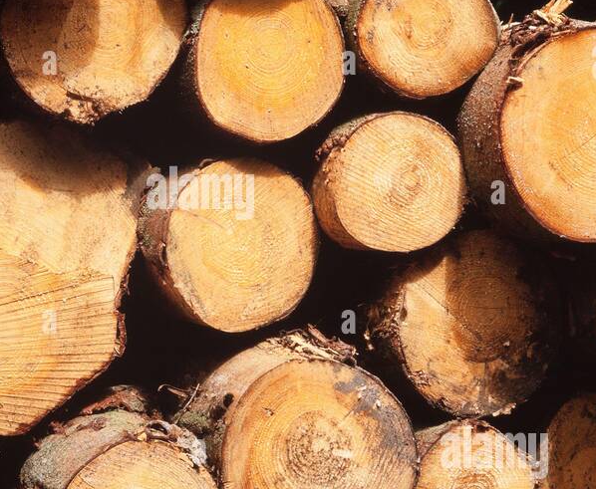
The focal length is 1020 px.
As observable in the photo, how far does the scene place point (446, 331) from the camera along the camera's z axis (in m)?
2.72

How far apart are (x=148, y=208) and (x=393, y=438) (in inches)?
32.8

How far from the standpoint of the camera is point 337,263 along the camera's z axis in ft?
9.47

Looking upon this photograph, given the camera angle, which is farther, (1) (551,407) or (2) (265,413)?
(1) (551,407)

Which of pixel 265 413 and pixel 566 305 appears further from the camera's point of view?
pixel 566 305

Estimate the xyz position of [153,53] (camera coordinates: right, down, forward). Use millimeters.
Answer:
(-358, -476, 2511)

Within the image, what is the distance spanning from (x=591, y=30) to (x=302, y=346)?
106cm

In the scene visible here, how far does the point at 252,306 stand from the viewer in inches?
102

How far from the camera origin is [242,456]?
239 centimetres

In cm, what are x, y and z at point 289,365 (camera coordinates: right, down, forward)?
(-2, 29, 244)

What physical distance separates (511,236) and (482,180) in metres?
0.22

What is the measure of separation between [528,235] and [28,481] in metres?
1.38

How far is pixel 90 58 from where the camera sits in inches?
96.3

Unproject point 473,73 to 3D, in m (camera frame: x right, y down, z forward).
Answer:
(0.46, -0.45, 2.73)

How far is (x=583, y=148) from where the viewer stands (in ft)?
8.48

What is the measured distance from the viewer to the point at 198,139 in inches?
106

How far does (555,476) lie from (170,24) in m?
1.61

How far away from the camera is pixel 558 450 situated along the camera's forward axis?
9.46 feet

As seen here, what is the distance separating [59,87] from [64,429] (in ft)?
2.75

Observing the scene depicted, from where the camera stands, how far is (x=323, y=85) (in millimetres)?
2604

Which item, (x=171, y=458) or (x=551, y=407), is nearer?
(x=171, y=458)
